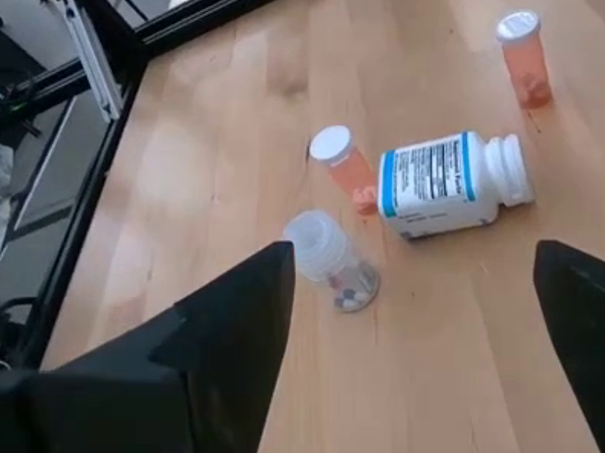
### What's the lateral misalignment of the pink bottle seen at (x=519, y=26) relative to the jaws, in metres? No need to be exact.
0.07 m to the right.

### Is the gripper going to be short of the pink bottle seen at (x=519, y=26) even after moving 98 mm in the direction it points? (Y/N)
Y.

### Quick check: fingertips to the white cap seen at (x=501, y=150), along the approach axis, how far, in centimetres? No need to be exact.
Around 16 cm.

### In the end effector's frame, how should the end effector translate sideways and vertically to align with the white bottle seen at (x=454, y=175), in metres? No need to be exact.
0.03 m to the right, 0.04 m down.

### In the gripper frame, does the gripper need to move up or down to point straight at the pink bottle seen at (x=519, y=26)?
Up.

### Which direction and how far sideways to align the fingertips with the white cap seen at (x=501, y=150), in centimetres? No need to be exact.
6 cm to the right.

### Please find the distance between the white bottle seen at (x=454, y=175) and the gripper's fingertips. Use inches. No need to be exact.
Around 7 in.

